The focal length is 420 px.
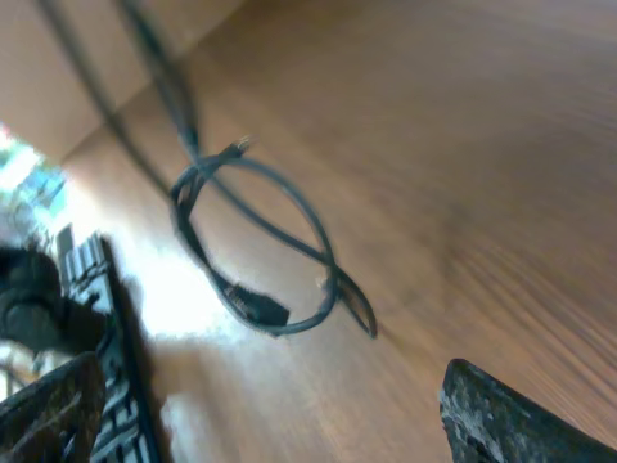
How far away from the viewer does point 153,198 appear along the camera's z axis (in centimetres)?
63.3

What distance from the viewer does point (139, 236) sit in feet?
1.963

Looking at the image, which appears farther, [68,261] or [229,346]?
[68,261]

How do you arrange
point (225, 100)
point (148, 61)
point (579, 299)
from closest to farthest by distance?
point (579, 299)
point (225, 100)
point (148, 61)

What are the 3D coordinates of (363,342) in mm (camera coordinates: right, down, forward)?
(47, 98, 372)

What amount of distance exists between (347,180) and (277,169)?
0.109 meters

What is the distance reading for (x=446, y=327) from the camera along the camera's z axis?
349mm

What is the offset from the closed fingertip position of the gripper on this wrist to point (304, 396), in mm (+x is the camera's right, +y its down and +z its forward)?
(3, 110, 272)

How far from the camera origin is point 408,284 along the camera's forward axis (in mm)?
384

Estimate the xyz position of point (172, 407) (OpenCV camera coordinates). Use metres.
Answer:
(-0.139, 0.179, 0.417)

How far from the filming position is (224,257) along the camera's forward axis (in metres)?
0.500

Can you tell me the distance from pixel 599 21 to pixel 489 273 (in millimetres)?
308

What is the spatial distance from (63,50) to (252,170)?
1.681 ft

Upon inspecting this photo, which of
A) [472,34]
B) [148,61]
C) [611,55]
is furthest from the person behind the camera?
[148,61]

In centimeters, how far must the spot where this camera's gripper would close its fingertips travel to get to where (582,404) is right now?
28.0

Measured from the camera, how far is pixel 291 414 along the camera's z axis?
0.363 meters

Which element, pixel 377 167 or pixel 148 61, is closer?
pixel 377 167

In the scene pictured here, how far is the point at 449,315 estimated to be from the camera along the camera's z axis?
354 millimetres

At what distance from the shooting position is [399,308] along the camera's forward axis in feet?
1.231

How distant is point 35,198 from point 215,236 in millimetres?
2522

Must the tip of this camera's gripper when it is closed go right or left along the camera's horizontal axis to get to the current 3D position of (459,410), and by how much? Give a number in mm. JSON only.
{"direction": "right", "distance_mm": 39}

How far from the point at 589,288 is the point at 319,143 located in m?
0.327

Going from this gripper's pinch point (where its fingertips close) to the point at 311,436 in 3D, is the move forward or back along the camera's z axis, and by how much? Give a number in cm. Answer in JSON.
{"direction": "forward", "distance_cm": 25.1}

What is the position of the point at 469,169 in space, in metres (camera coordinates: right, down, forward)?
(0.158, -0.061, 0.421)

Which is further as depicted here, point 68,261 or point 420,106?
point 68,261

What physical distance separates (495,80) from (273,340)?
36.6cm

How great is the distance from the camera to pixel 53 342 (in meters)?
0.408
